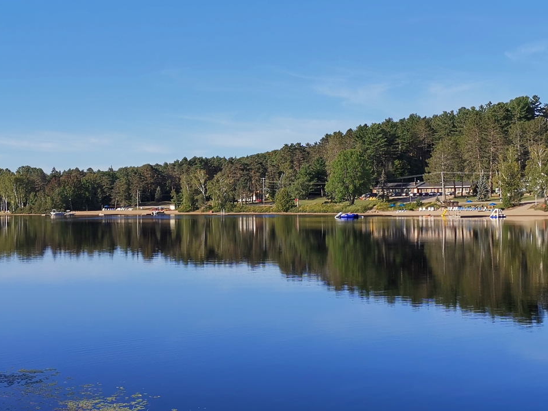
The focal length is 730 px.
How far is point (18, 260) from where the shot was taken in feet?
238

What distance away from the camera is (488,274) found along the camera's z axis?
177 ft

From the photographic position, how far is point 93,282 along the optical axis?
174 feet

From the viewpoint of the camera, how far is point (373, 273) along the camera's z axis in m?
55.7

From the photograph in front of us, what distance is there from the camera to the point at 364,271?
5704 cm

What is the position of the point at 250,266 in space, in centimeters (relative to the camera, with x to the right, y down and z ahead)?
(-211, 527, 6252)

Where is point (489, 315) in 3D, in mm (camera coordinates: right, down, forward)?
(10576, 5431, 36363)

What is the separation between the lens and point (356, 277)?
5343 cm

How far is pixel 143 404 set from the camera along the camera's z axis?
834 inches

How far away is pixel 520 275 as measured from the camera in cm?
5296

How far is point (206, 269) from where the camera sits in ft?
200

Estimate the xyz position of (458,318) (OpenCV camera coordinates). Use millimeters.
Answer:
(8849, 5471, 35631)
